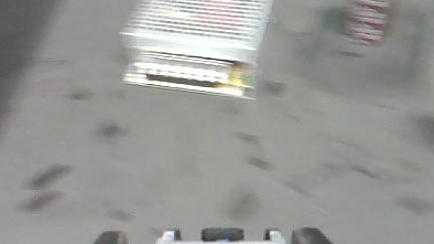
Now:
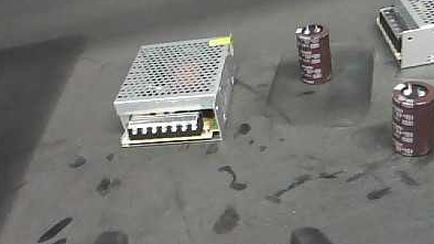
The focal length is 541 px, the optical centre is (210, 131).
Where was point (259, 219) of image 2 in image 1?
[283, 211]
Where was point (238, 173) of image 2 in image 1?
[265, 147]
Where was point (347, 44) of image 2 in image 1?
out of view
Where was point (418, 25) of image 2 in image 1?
out of view
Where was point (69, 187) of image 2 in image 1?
[69, 124]
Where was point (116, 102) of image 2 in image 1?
[133, 32]
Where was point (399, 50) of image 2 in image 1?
out of view
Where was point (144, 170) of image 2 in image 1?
[157, 120]
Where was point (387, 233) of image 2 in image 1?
out of view
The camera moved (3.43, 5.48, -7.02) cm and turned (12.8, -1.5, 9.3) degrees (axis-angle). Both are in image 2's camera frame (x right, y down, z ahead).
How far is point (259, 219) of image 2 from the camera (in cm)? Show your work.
In image 1: (283, 211)
Lens distortion: small
Corrected for the turn = (283, 211) rotated by (-12.8, 1.5, -9.3) degrees = (325, 326)
Shift in y = 326 - 219 = 107 px
Pixels from centre = 326 - 131 = 195 px
Depth = (focal length * move down - pixels from centre * move ahead) / shift = (541 * 5.48 - 195 * (-7.02)) / 107 = (2964.68 - (-1368.9)) / 107 = 4333.58 / 107 = 40.5 cm
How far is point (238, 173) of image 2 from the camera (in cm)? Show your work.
In image 1: (265, 147)
Lens distortion: small
Corrected for the turn = (265, 147) rotated by (-12.8, 1.5, -9.3) degrees = (293, 260)
Shift in y = 260 - 173 = 87 px
Pixels from centre = 260 - 131 = 129 px
Depth = (focal length * move down - pixels from centre * move ahead) / shift = (541 * 5.48 - 129 * (-7.02)) / 87 = (2964.68 - (-905.58)) / 87 = 3870.26 / 87 = 44.5 cm
